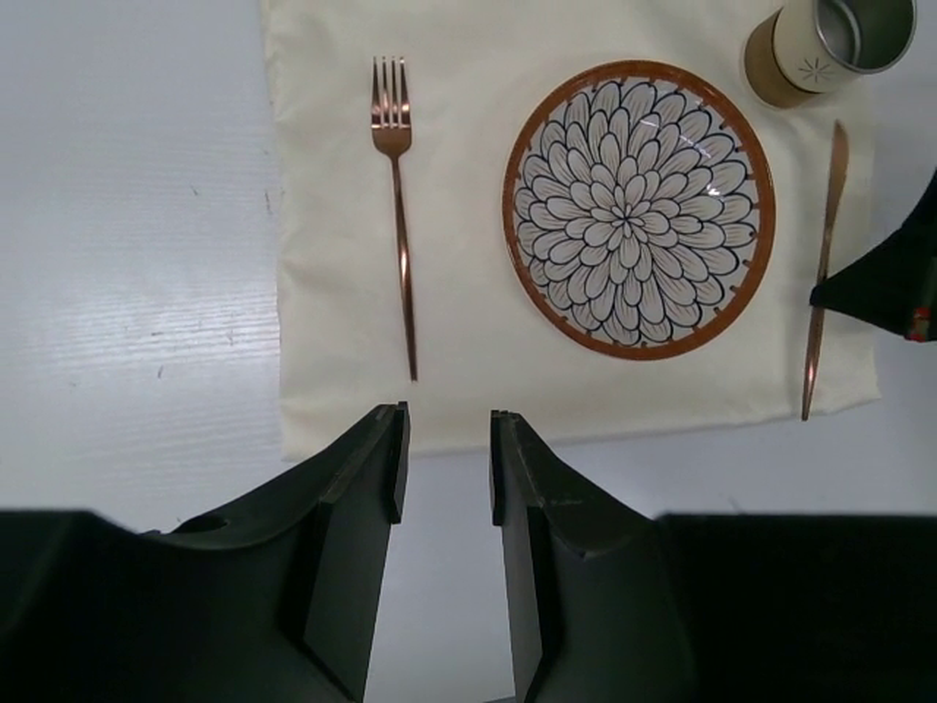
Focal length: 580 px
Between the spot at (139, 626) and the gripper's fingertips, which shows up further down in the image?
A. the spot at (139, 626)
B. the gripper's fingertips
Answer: A
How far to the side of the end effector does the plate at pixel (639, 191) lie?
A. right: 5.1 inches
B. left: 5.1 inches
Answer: A
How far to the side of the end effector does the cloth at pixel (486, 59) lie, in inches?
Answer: right: 0.6 inches
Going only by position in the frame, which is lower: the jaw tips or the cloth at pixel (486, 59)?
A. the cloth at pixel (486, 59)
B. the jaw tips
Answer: B
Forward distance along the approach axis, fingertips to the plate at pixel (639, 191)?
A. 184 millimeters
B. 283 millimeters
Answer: B
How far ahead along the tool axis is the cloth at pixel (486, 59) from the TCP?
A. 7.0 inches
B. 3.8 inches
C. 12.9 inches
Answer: C
